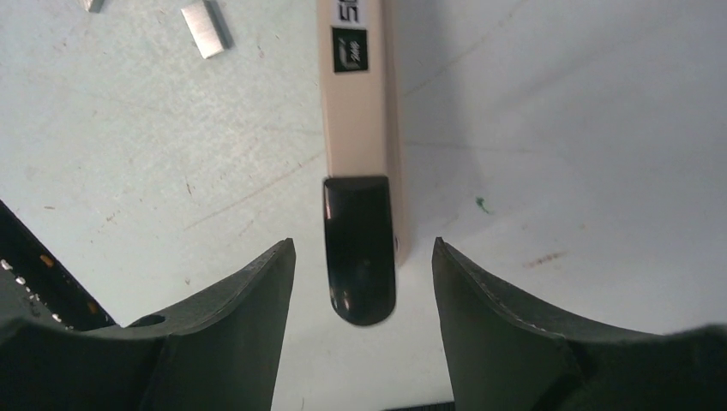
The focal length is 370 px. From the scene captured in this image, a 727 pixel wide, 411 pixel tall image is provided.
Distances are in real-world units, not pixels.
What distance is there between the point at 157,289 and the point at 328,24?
0.656 feet

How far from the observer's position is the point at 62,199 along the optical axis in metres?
0.219

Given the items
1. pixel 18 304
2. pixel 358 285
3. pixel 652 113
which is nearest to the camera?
pixel 358 285

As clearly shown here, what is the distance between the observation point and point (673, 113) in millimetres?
163

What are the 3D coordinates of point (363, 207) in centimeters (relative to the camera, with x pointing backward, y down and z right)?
(-13.7, 0.1, -0.1)

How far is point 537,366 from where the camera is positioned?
0.059 m

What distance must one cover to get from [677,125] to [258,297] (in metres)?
0.191

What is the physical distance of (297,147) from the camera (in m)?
0.190

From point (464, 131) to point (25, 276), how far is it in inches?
11.64

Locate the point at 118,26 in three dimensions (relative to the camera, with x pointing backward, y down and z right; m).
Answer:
(-0.177, -0.087, -0.120)

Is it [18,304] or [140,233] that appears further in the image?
[18,304]

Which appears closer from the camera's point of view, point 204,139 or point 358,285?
point 358,285

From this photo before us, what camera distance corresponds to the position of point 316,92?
178 mm

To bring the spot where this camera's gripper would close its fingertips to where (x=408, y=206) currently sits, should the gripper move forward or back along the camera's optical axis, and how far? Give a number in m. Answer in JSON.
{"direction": "forward", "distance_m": 0.045}

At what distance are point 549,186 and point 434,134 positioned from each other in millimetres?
63

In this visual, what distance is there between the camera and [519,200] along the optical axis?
0.611 feet

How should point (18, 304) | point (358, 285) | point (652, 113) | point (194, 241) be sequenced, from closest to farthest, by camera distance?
point (358, 285) → point (652, 113) → point (194, 241) → point (18, 304)

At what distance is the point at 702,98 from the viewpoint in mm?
160

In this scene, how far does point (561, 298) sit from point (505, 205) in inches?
2.60

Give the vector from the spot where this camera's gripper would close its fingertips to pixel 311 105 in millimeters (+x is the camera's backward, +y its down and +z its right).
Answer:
(-31, -66, -25)

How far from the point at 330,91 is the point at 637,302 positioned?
19.8cm

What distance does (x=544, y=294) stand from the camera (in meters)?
0.204

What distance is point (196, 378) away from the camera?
0.062 metres

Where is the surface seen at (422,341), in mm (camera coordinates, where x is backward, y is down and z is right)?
(-226, 83, 34)

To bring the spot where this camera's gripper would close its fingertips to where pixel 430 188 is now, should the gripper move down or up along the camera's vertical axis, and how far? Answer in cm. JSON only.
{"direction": "up", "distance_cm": 2.5}

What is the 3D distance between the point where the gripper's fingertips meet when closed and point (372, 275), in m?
0.013

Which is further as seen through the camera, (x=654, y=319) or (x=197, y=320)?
(x=654, y=319)
